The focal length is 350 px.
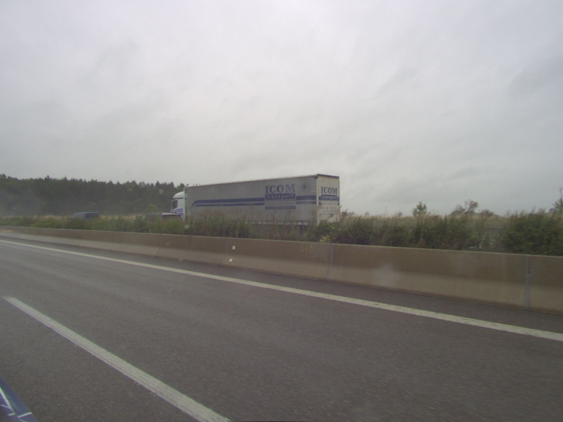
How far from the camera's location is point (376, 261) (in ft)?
23.0

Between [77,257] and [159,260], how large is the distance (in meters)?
3.49

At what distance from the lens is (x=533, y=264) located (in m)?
5.42

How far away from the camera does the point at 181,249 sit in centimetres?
1132

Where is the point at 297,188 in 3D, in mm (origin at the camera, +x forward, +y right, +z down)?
(22305, 1039, -1375)

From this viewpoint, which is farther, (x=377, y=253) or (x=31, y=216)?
(x=31, y=216)

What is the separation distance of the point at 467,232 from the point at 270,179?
704 inches

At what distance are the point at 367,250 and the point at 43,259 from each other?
36.4ft

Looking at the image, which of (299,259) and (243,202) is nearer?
(299,259)

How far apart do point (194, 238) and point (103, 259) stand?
11.8 ft

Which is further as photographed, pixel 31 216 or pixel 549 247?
pixel 31 216

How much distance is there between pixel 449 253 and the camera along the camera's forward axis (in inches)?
244

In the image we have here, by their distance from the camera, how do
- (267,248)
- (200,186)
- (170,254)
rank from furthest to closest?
(200,186)
(170,254)
(267,248)

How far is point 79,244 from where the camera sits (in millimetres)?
16554

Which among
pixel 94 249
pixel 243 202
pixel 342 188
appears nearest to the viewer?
pixel 94 249

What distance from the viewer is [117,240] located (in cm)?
1431

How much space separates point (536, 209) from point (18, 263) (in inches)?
528

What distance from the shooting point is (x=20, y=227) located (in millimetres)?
25169

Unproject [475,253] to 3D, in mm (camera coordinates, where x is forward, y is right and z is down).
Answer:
(5999, 3268, 692)

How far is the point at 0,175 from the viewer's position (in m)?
3.80

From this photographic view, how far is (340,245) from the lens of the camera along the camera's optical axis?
7.61 m

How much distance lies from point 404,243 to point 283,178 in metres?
16.2

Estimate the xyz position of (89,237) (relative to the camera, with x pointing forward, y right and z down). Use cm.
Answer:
(1612, -891, 121)
